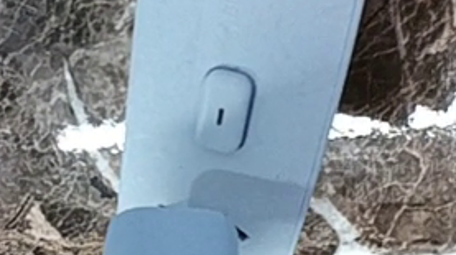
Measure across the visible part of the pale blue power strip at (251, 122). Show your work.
Physical size ≈ 4.2 cm
Opposite edges: (128, 92), (325, 141)
Apparent size = √((325 − 128)² + (141 − 92)²) = 203 px
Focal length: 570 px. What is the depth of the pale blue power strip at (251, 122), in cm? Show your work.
Depth = focal length × physical size ÷ apparent size = 570 × 4.2 ÷ 203 = 11.8 cm
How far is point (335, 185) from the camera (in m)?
0.143
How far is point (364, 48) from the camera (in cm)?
12.7
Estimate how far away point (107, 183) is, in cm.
16.9
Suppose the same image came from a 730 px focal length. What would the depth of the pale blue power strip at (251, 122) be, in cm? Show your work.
Depth = focal length × physical size ÷ apparent size = 730 × 4.2 ÷ 203 = 15.1 cm
